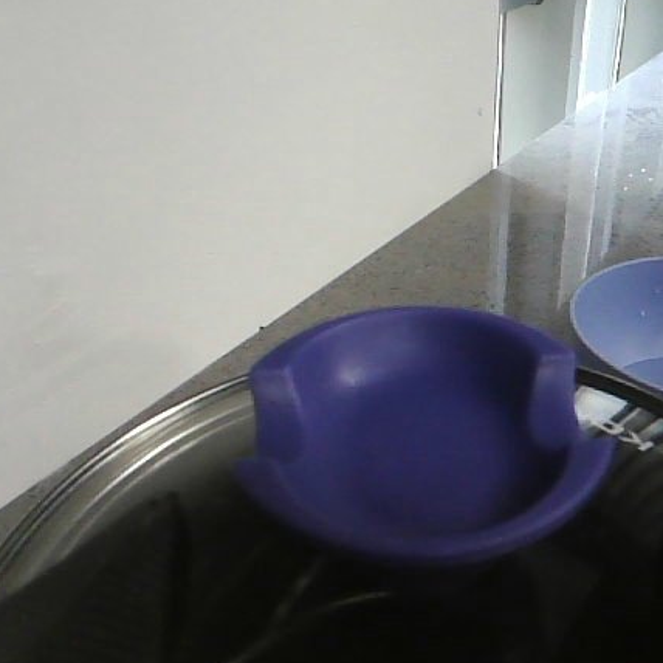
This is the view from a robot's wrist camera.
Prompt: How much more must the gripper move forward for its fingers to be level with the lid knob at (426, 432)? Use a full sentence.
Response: The forward distance from the fingertips along the approach axis to the lid knob at (426, 432) is 1.9 centimeters.

